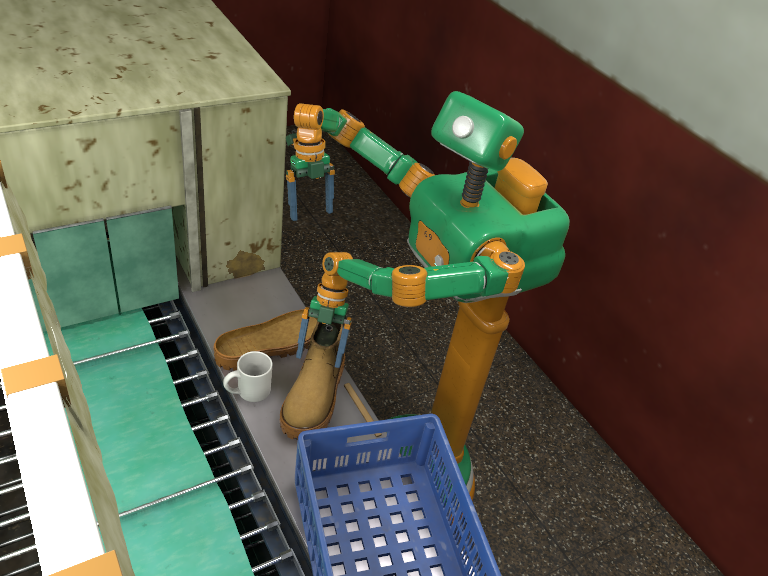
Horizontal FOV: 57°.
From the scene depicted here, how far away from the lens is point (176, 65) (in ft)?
5.568

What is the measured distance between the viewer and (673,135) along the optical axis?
2.104m

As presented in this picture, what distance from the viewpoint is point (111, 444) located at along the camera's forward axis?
1571mm

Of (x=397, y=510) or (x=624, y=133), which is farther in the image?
(x=624, y=133)

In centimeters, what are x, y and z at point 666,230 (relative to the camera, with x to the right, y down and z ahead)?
(88.0, -17.9, 221.0)

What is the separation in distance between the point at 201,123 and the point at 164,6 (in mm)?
545

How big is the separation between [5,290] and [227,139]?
101.4 centimetres

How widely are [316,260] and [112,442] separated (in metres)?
1.789

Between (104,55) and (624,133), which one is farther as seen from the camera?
(624,133)

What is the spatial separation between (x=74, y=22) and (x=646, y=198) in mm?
1723

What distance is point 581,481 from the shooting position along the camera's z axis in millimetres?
2549

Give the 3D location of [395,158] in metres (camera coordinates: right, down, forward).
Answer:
(0.028, -0.314, 1.722)

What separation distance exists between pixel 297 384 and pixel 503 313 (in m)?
0.611

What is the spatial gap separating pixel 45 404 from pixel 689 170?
193.5 centimetres

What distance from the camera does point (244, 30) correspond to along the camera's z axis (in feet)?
11.977

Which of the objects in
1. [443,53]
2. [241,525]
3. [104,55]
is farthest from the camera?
[443,53]

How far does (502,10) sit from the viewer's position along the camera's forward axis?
8.605 feet

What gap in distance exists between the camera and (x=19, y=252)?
779 millimetres

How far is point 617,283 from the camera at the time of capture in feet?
8.026

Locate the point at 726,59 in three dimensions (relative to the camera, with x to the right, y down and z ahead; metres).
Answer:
(0.918, -0.612, 1.901)

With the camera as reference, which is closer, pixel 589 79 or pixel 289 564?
pixel 289 564

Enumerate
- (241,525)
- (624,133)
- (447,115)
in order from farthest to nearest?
(624,133) > (241,525) > (447,115)

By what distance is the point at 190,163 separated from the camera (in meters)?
1.662
